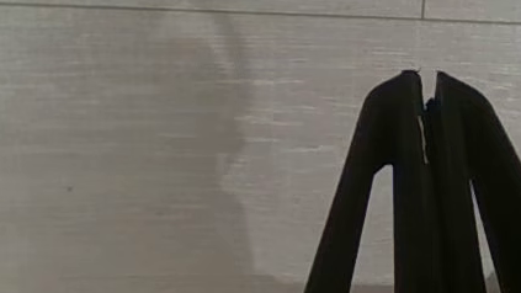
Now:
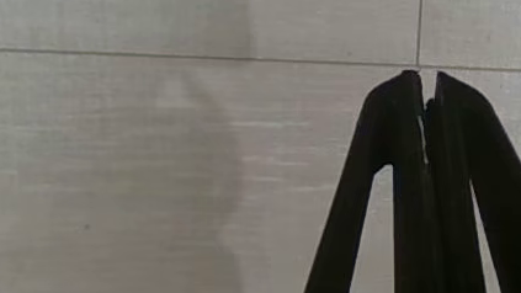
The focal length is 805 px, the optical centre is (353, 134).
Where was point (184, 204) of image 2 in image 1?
[172, 167]
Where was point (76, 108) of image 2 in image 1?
[53, 66]
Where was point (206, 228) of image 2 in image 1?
[196, 191]
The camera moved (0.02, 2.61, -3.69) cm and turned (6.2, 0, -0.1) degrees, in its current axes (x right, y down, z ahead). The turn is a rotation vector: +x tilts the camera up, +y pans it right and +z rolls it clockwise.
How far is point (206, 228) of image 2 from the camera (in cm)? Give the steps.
Same point in image 1: (196, 191)
Lens distortion: small
Without the rotation = (196, 191) rotated by (-6.2, 0, 0.1) degrees = (194, 279)
Parallax in y = 279 - 228 = 51 px
Pixels from centre = 279 - 134 = 145 px
Depth = (focal length * move down - pixels from centre * move ahead) / parallax = (805 * 2.61 - 145 * (-3.69)) / 51 = (2101.05 - (-535.05)) / 51 = 2636.1 / 51 = 51.7 cm
